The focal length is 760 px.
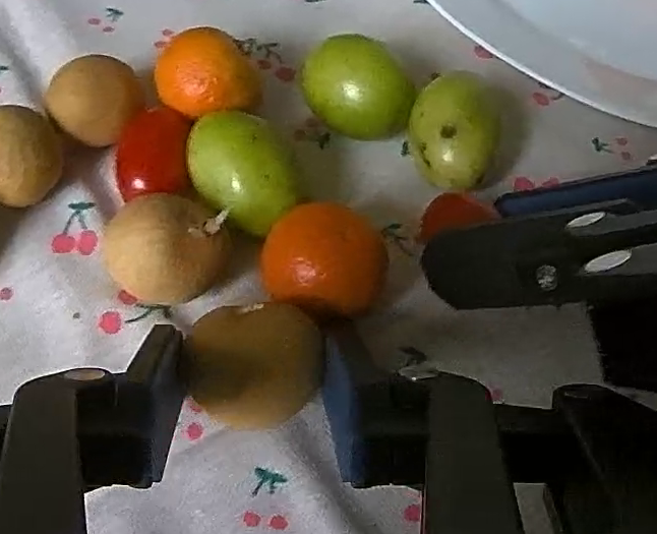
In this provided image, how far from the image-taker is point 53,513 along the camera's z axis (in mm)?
71

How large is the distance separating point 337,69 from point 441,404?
130 mm

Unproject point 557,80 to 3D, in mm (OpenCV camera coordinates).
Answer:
(73, -57, 227)

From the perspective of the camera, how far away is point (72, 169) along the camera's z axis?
8.10 inches

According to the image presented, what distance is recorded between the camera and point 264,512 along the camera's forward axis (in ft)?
0.53

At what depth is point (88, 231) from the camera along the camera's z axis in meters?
0.20

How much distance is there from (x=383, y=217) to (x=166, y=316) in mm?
66

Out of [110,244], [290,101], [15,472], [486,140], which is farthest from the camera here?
[290,101]

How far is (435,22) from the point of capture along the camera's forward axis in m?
0.26

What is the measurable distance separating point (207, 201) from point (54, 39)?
0.10 metres

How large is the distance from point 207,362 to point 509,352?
81 mm

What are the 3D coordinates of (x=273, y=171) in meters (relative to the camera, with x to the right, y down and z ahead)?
(-0.014, -0.024, 0.187)

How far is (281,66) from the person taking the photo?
0.24 metres

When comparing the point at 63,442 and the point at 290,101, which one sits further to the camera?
the point at 290,101

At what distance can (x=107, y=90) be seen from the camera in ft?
0.65

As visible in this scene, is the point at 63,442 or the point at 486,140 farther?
the point at 486,140

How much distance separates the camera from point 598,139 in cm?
23.4

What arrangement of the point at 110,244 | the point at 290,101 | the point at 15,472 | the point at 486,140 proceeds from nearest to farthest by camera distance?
the point at 15,472, the point at 110,244, the point at 486,140, the point at 290,101

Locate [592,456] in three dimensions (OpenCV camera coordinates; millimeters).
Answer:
(31, 23, 85)

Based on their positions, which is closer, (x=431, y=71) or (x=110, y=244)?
(x=110, y=244)

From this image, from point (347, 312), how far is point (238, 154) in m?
0.05

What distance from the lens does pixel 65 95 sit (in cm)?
19.6
